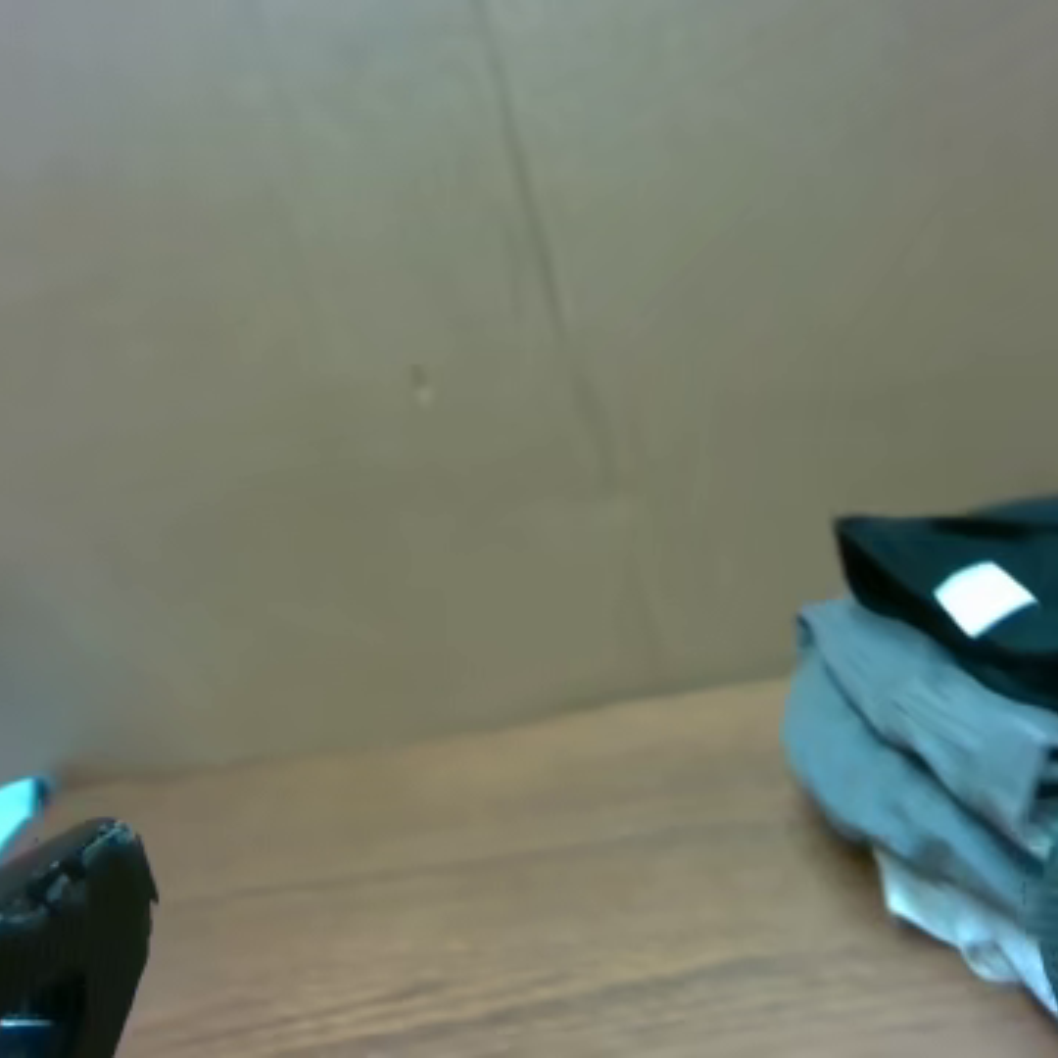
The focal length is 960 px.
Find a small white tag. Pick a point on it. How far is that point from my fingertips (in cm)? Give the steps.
Where the fingertips would meet: at (591, 875), depth ≈ 9.5 cm
Small white tag: at (977, 592), depth ≈ 44.0 cm
Forward = object depth - fingertip depth = 44.0 - 9.5 = 34.5 cm
Right of the fingertips ≈ 17.8 cm
Down from the fingertips ≈ -0.4 cm
Total distance = √(forward² + right² + down²) = √(34.5² + 17.8² + (-0.4)²) = 38.8 cm
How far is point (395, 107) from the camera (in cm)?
56.3
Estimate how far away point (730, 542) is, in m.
0.632
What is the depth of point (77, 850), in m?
0.083
